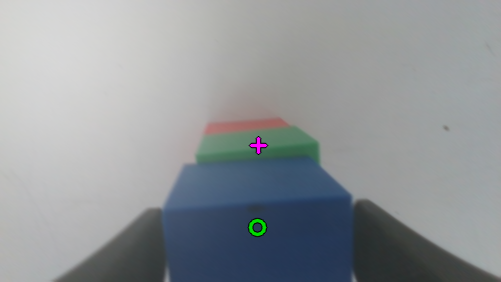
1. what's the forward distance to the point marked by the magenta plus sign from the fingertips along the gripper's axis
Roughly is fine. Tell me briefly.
Close to 7 cm.
